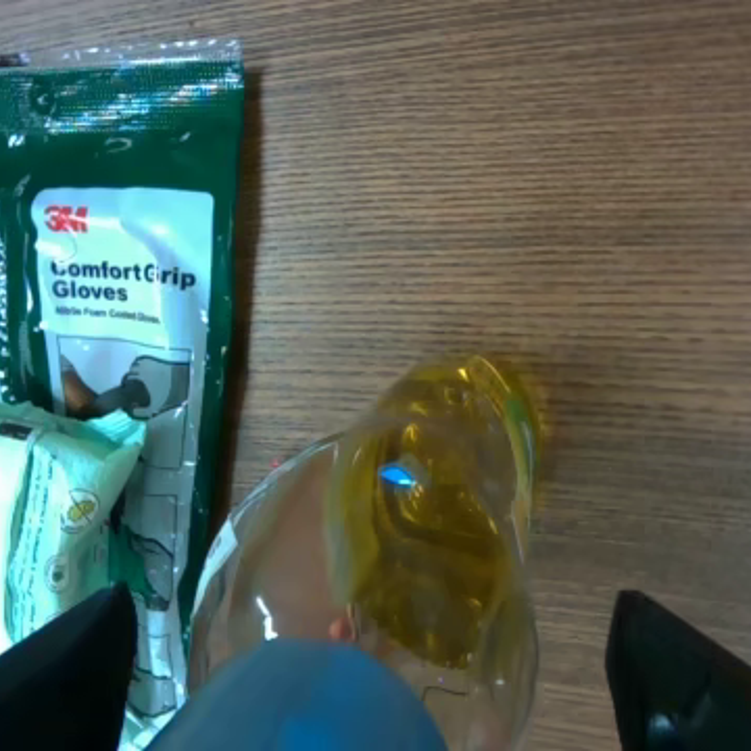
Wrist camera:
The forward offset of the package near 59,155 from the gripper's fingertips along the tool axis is 15.2 centimeters.
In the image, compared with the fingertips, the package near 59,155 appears higher.
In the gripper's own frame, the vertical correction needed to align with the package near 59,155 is 4.5 centimeters up.
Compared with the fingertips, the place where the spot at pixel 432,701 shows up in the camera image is lower.
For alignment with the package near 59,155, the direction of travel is left.
